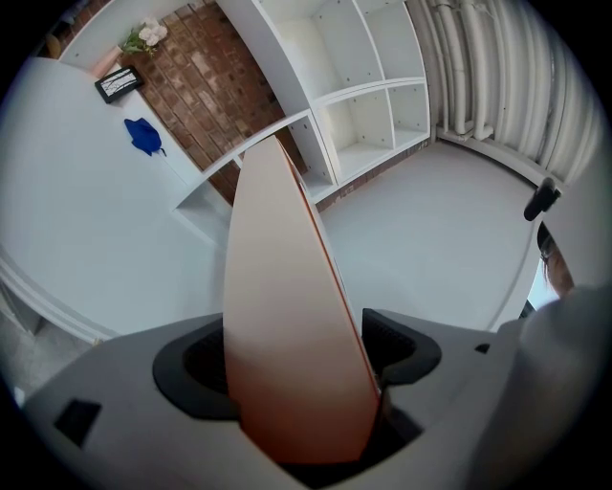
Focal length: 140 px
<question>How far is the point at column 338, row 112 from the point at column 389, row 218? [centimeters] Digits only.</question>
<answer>59.2</answer>
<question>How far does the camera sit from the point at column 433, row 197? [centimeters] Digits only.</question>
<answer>66.0</answer>
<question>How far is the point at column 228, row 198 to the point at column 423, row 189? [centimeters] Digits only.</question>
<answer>112.1</answer>
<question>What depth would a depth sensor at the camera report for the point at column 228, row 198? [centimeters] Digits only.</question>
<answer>65.7</answer>
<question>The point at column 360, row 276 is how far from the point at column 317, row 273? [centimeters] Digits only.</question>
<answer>58.5</answer>
